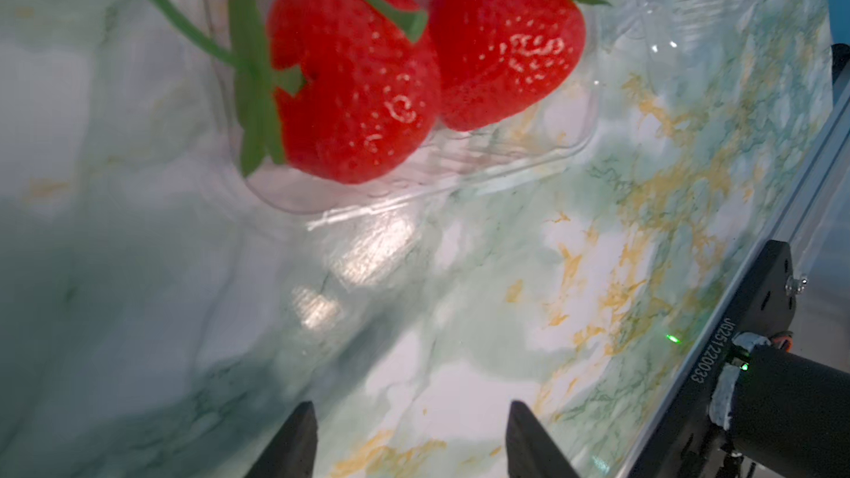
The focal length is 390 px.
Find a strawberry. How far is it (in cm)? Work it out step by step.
Position in the image: (360, 114)
Edge pixels: (303, 74), (436, 58)
Size in pixels = sqrt((436 - 303)^2 + (74 - 58)^2) = 134 px
True size: about 2.6 cm
Depth = focal length * true size / size in pixels = 390 * 2.6 / 134 = 7.6 cm
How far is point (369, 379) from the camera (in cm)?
11.6
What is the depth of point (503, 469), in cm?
15.4
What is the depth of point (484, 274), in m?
0.136
